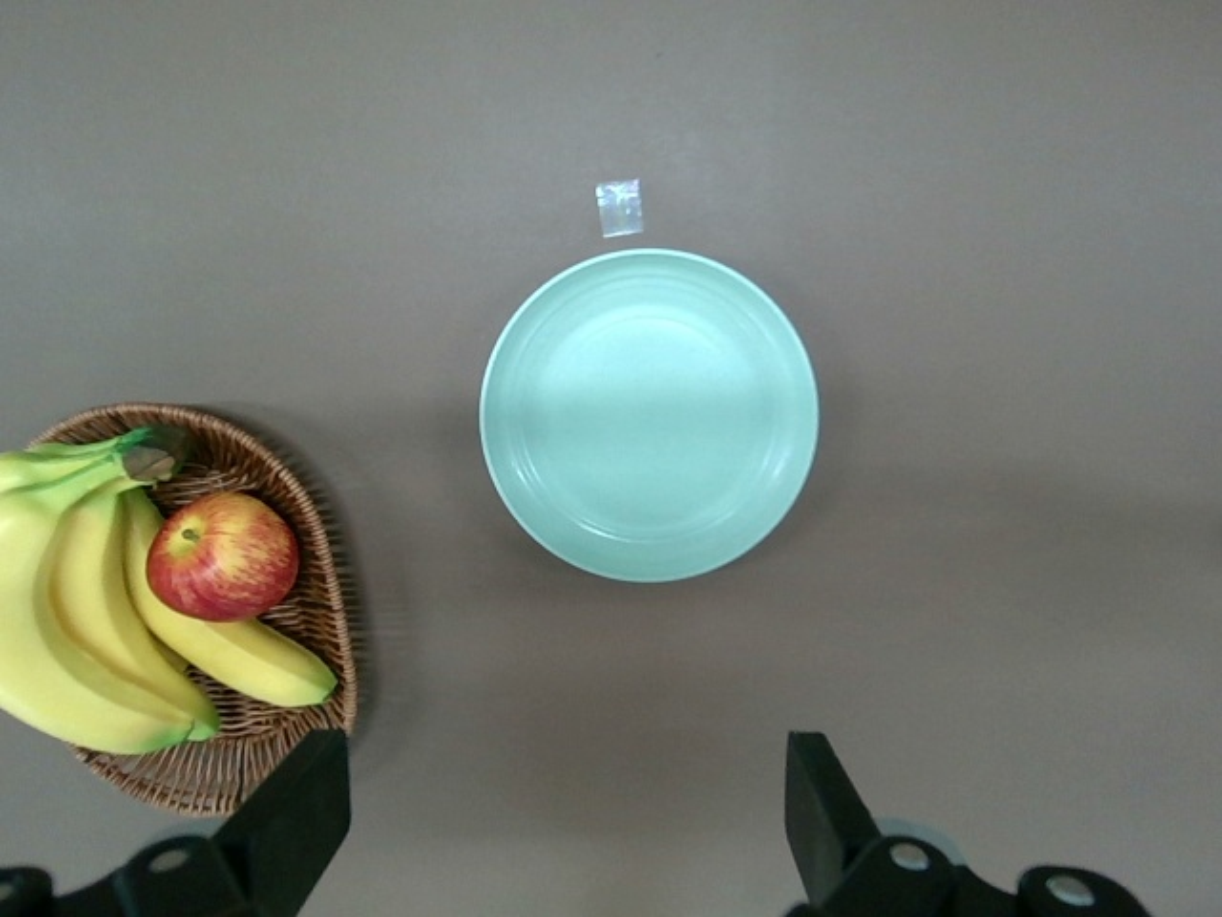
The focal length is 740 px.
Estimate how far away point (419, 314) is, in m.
0.442
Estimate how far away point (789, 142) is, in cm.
41.8
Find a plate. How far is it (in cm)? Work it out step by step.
Position in the image: (652, 396)
Endpoints: (480, 415), (818, 415)
Apparent size = 818 - 480 = 338 px
Actual size ~ 19.7 cm
Depth = focal length * actual size / apparent size = 740 * 19.7 / 338 = 43.1 cm
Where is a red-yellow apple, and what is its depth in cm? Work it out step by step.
Position in the image: (222, 554)
Endpoints: (223, 491), (223, 619)
Apparent size = 619 - 491 = 128 px
Actual size ~ 7.2 cm
Depth = focal length * actual size / apparent size = 740 * 7.2 / 128 = 41.6 cm
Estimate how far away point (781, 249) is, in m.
0.432
